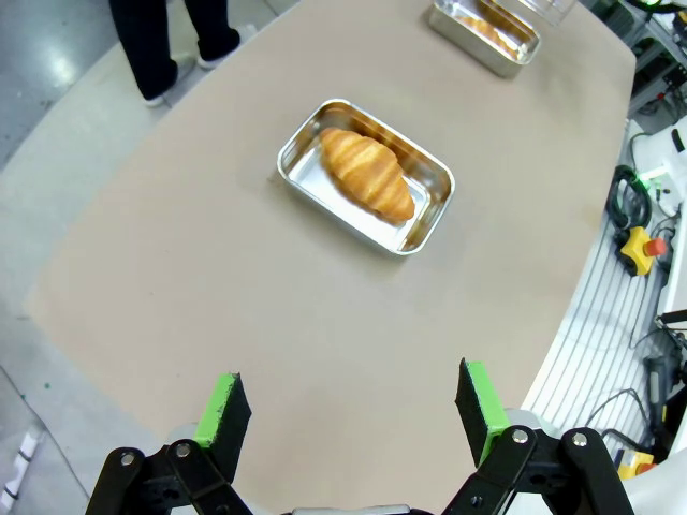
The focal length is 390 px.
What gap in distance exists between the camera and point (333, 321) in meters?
0.437

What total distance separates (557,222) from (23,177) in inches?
73.33

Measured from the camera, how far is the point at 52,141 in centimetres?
129.4

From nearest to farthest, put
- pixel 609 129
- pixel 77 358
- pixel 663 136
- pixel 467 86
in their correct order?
pixel 77 358 → pixel 467 86 → pixel 609 129 → pixel 663 136

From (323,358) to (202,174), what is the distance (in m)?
0.261

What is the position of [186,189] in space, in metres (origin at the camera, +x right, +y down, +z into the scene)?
(-0.188, -0.089, 0.437)

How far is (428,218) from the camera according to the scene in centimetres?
46.1

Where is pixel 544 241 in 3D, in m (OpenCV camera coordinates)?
(0.289, -0.031, 0.511)

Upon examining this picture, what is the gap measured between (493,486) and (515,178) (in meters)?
0.522

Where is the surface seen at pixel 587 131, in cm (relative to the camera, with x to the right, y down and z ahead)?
(44.0, -23.8, 58.0)

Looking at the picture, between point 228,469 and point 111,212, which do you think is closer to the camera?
point 228,469

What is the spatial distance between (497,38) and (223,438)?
70.0 cm

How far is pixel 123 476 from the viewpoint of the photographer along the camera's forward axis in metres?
0.086

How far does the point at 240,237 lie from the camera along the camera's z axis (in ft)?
1.436

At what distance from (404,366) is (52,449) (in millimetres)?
1449

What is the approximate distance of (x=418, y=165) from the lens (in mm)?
458

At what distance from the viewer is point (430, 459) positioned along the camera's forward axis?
1.385 feet

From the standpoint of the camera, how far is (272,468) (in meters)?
0.391

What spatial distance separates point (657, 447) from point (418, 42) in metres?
0.950

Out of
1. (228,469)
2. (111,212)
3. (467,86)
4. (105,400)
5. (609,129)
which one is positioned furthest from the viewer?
(105,400)

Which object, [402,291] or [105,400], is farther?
[105,400]

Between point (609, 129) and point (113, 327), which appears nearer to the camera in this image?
point (113, 327)

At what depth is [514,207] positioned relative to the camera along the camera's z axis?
0.512 metres
